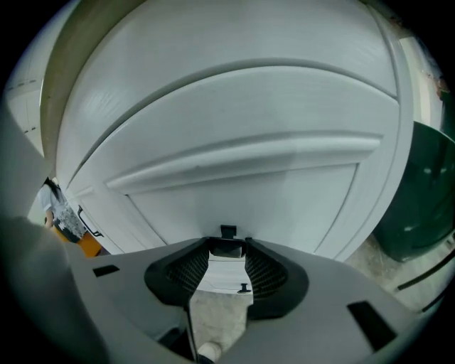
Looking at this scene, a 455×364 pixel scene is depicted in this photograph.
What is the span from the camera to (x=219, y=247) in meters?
0.10

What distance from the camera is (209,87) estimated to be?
42 millimetres

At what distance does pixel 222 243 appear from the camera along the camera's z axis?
0.315 feet

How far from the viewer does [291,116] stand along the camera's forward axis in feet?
0.15
